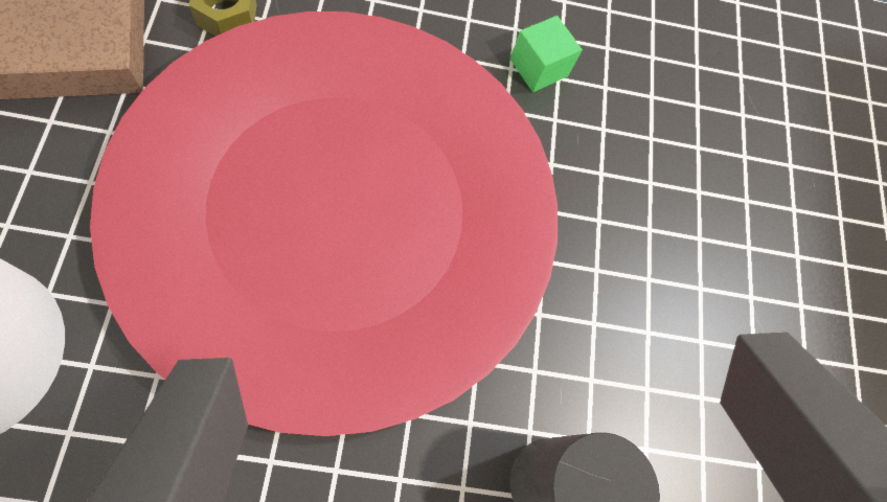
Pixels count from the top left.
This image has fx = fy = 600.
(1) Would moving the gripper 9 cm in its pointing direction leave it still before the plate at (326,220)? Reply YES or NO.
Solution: YES
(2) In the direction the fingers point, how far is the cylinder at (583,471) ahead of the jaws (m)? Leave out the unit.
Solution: 0.074
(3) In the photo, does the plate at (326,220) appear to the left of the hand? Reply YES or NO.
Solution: YES
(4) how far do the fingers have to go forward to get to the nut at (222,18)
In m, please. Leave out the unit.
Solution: 0.276
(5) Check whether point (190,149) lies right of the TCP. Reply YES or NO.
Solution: NO
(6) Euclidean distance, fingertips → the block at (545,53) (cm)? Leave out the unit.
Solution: 27.5
